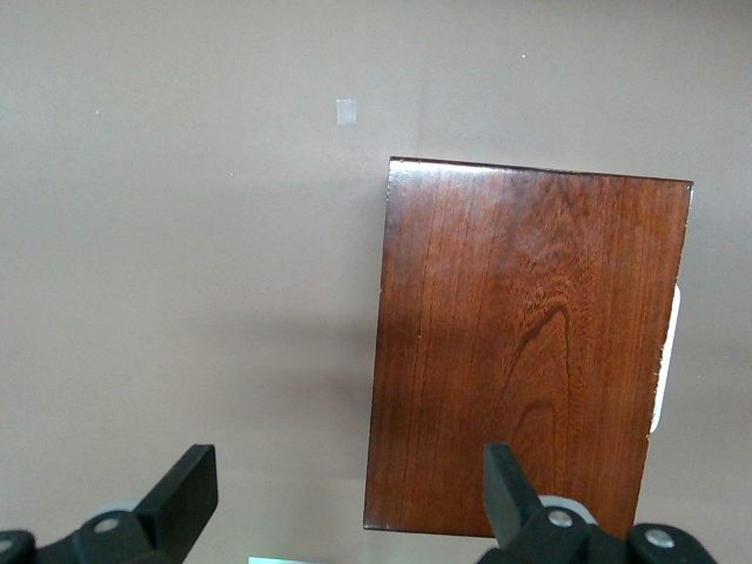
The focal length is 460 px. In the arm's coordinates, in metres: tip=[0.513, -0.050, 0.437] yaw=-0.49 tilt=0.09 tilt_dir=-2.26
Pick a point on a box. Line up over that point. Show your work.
Box: at (529, 341)
Going straight down, the gripper lands at: (377, 274)
Gap right in the image: about 0.136 m
Gap up in the image: about -0.030 m
Image right, in the arm's axes = (cos(yaw), sin(yaw)) = (cos(-0.49), sin(-0.49)) = (0.882, -0.471)
Image up, in the arm's axes = (-sin(yaw), cos(yaw)) = (0.471, 0.882)
Move = gap right * image right + gap up * image up = 0.136 * (0.882, -0.471) + (-0.030) * (0.471, 0.882) = (0.106, -0.091) m
Goal = tip + move = (0.513, -0.050) + (0.106, -0.091) = (0.619, -0.141) m
Distance to move = sqrt(0.106^2 + (-0.091)^2) = 0.140 m
Lined up to begin with (within 0.02 m)? 0.140 >= 0.02, so no
